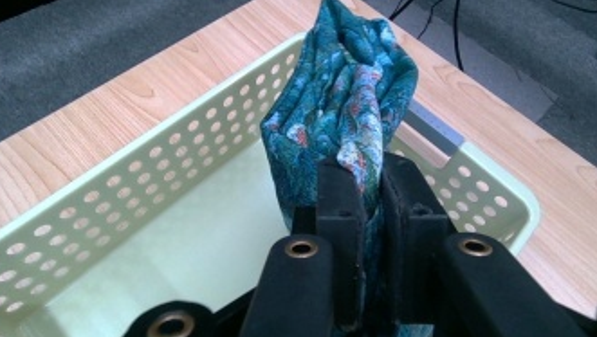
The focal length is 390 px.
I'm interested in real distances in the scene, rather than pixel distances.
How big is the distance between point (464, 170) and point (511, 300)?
0.220 meters

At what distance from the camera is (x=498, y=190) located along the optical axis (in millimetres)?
244

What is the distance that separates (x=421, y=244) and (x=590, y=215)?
33.6cm

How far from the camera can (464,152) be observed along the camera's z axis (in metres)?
0.249

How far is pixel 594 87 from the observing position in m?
1.241

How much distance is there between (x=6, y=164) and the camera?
32.5 centimetres

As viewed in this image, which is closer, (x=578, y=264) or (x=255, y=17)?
(x=578, y=264)

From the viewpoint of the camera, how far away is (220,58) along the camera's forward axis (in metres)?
0.384

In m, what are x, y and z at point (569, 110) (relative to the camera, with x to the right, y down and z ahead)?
(0.872, -0.185, 1.193)

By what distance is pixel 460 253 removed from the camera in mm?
66

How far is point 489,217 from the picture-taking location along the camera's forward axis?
26.2 centimetres

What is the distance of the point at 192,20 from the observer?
127.5 cm

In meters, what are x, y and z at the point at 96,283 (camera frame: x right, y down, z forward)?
(-0.140, 0.080, 0.285)

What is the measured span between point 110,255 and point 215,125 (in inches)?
4.73

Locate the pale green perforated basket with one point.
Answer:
(170, 157)

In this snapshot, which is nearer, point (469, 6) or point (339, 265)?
point (339, 265)

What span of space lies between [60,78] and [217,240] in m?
1.083

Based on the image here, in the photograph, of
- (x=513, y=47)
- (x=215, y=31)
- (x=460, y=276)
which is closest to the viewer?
(x=460, y=276)
